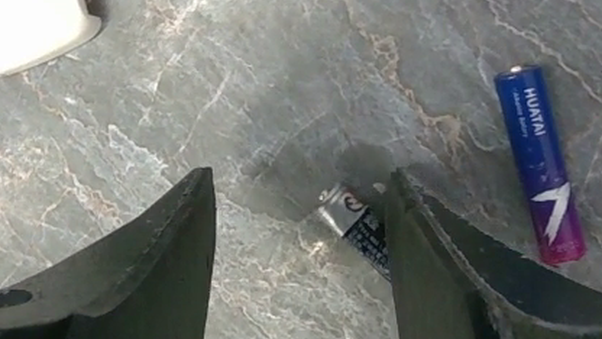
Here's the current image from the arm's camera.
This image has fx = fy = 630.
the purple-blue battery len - 44 mm
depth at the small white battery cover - 172 mm
